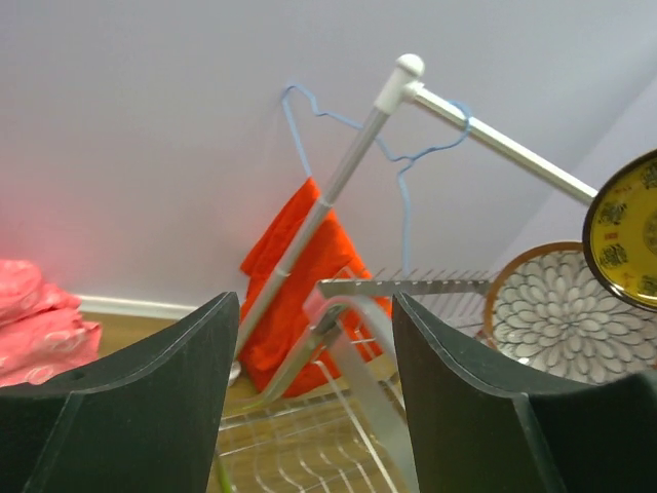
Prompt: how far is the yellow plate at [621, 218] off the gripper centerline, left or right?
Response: right 26.0 centimeters

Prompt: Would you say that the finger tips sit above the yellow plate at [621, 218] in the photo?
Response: nope

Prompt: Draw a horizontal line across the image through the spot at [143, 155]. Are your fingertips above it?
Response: nope

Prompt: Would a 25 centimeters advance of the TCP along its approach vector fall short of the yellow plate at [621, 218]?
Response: nope

